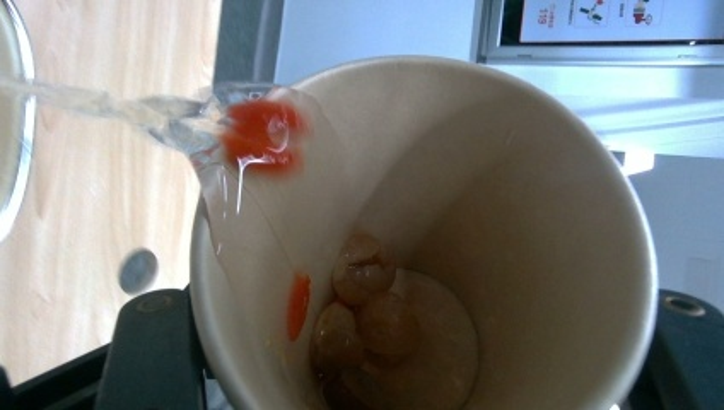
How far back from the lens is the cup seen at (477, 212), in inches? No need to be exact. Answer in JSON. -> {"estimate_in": 4}
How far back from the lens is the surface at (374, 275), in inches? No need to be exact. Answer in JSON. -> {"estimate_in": 5}
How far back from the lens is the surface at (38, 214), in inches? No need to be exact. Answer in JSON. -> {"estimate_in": 12}
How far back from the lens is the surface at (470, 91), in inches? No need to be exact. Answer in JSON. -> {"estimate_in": 3}
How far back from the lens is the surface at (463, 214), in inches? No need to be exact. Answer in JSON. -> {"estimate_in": 5}
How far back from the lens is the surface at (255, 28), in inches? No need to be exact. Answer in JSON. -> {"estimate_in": 59}
